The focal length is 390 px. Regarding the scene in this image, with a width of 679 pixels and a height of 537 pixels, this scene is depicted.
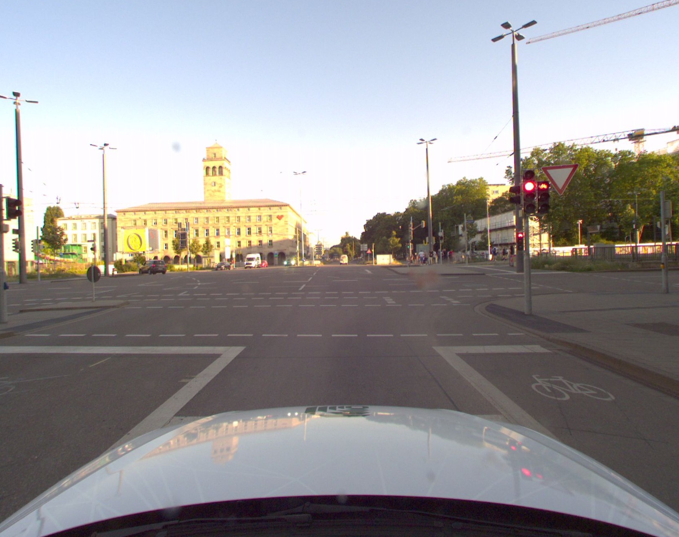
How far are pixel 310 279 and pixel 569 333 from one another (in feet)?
61.9

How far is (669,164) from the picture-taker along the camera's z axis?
65.6m

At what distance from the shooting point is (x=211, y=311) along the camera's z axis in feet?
37.1

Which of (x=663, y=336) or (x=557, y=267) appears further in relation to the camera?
(x=557, y=267)

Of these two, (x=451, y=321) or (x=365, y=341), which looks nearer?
(x=365, y=341)

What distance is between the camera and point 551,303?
11831 mm

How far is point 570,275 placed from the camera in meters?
21.2

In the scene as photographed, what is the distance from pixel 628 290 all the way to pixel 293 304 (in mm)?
12679

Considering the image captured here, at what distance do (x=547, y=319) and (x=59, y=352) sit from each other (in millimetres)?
9864

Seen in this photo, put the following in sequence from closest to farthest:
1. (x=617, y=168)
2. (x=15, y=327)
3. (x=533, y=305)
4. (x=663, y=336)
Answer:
(x=663, y=336) → (x=15, y=327) → (x=533, y=305) → (x=617, y=168)

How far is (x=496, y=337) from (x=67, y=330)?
8.98m

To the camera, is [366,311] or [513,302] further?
[513,302]

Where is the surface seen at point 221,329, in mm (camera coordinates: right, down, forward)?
(-2562, 1293, 8440)

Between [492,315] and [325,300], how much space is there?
5.62m

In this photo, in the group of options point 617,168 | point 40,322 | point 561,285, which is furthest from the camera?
point 617,168

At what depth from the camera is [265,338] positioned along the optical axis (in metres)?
7.58

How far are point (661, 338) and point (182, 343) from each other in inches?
334

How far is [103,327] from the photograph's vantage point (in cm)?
882

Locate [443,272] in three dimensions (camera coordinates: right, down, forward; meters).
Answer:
(6.63, 0.25, 25.31)

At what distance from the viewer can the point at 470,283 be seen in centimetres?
1889

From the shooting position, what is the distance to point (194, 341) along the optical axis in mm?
7301

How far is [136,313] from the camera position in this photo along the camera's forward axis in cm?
1107

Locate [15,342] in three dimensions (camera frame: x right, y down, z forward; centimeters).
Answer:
(-611, 137, 727)
